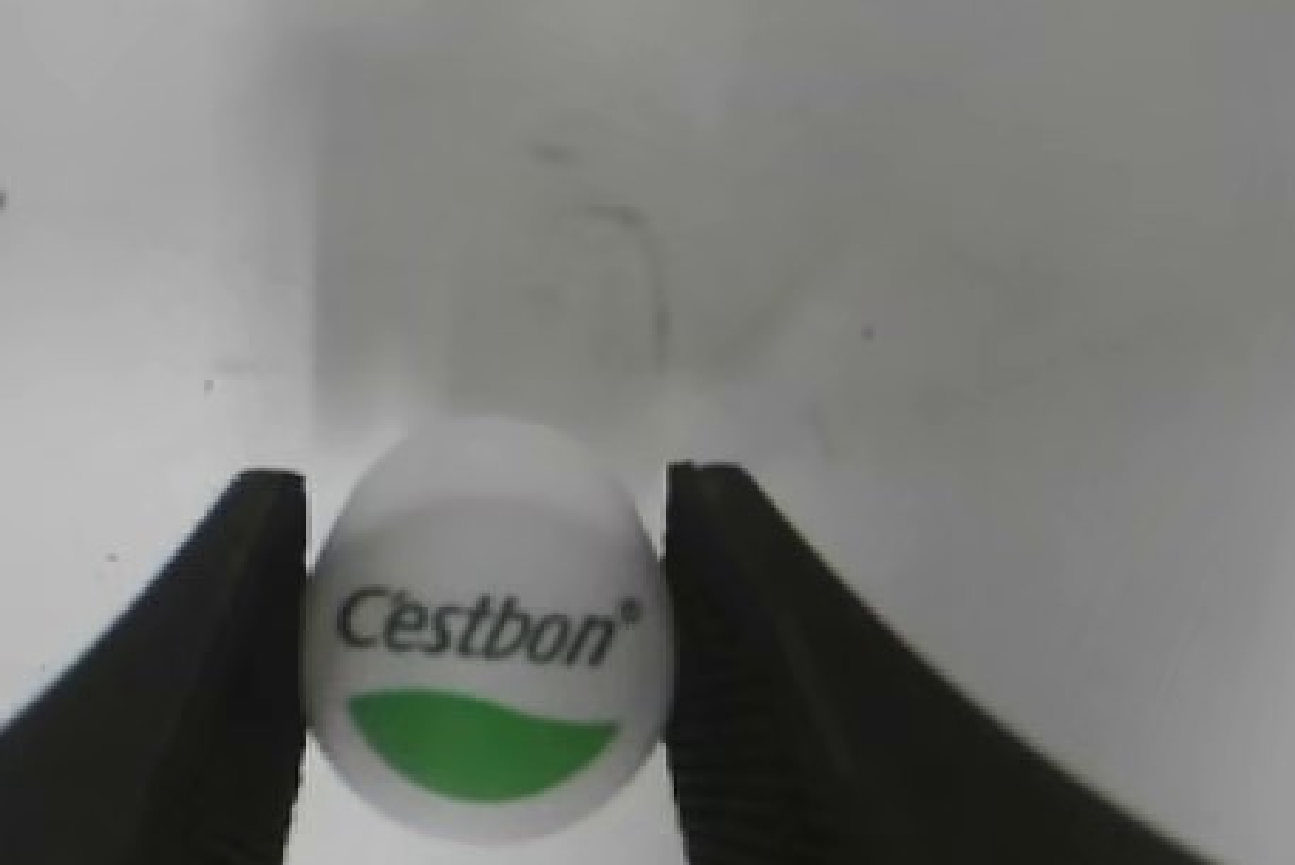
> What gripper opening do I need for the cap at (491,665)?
2.9 cm
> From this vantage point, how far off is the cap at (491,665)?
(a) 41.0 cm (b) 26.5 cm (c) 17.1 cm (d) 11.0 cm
(d)
